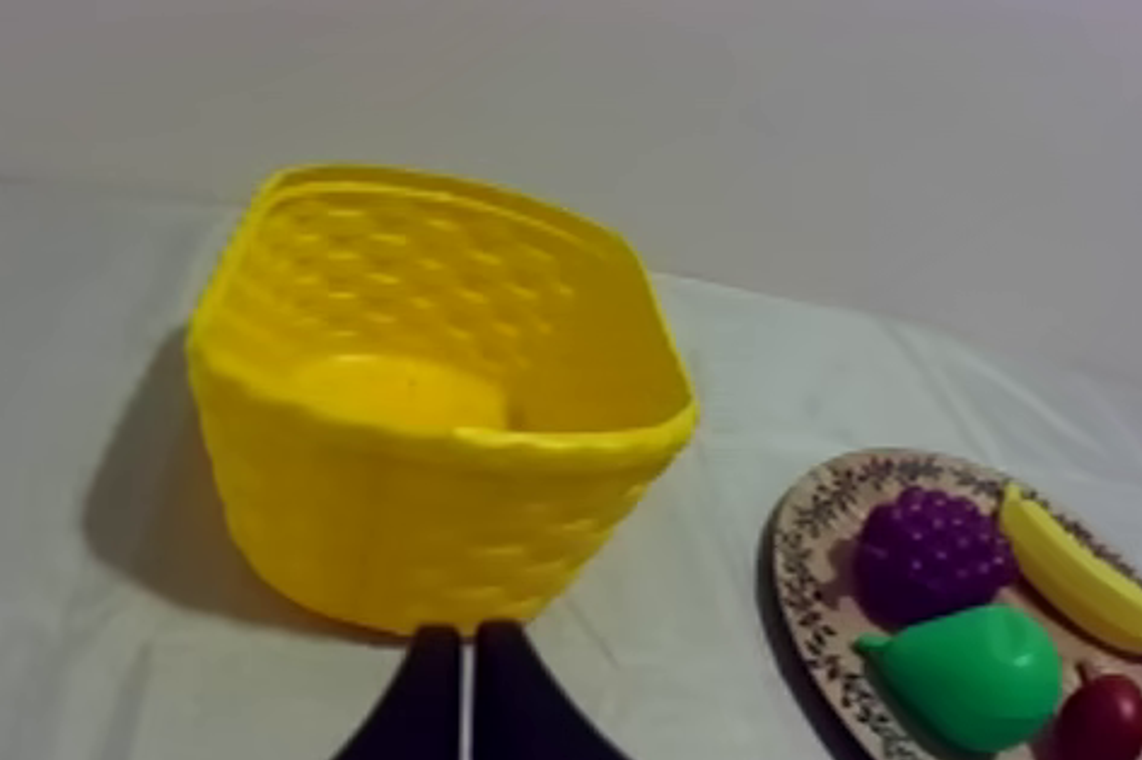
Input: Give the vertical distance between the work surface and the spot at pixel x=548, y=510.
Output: Relative to the work surface, the height of the spot at pixel x=548, y=510 is 3.3 inches.
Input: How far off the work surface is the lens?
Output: The camera is 11.3 inches above the work surface.
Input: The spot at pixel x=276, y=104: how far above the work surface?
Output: The spot at pixel x=276, y=104 is 3.2 inches above the work surface.
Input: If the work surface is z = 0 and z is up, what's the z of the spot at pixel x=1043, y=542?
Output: Relative to the work surface, the height of the spot at pixel x=1043, y=542 is 1.3 inches.
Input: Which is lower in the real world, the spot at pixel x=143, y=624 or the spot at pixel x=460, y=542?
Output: Of the spot at pixel x=143, y=624 and the spot at pixel x=460, y=542, the spot at pixel x=143, y=624 is lower.
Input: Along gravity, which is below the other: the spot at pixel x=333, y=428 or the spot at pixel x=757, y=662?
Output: The one that's lower is the spot at pixel x=757, y=662.
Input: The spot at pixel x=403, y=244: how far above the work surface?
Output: Relative to the work surface, the height of the spot at pixel x=403, y=244 is 2.8 inches.
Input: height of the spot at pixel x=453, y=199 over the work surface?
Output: Relative to the work surface, the height of the spot at pixel x=453, y=199 is 4.0 inches.
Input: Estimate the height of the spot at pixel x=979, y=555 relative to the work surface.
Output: Measured up from the work surface, the spot at pixel x=979, y=555 is at 1.9 inches.
